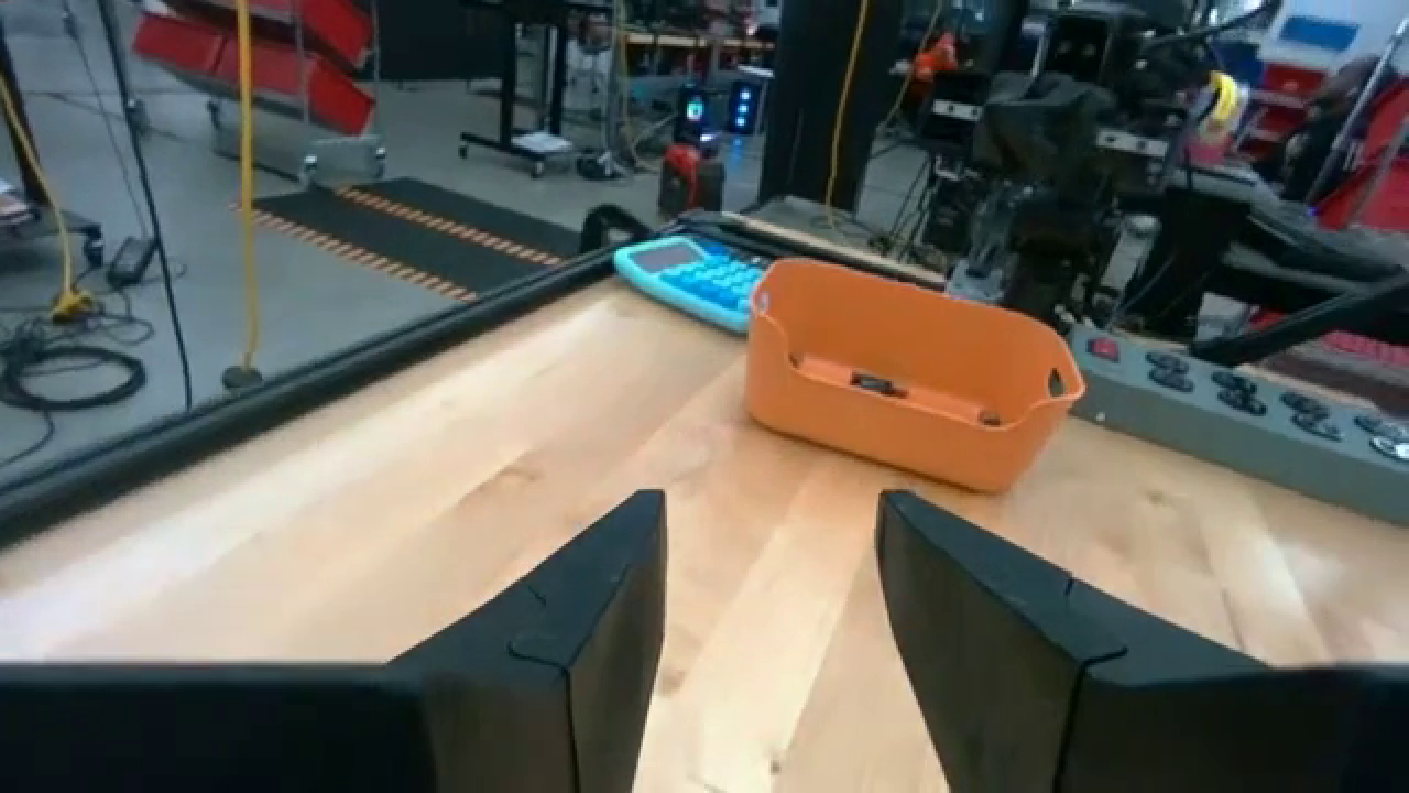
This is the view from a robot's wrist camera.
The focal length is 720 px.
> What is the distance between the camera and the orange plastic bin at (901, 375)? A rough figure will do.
Maybe 535 mm.
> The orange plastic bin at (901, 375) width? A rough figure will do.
It measures about 187 mm.
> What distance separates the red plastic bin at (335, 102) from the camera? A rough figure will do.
It's roughly 3246 mm from the lens.
